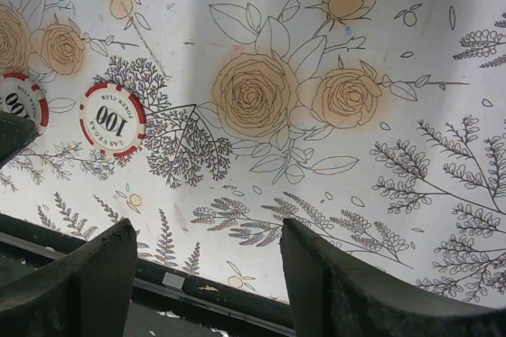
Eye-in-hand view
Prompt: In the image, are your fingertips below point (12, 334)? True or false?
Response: False.

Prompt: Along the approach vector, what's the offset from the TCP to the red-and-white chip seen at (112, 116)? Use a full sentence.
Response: Along the tool axis, the red-and-white chip seen at (112, 116) sits beyond the tool tip by 7.7 cm.

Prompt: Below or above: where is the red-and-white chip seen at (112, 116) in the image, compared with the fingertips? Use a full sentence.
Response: In the image, the red-and-white chip seen at (112, 116) is above the fingertips.

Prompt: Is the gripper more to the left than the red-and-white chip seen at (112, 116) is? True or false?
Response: false

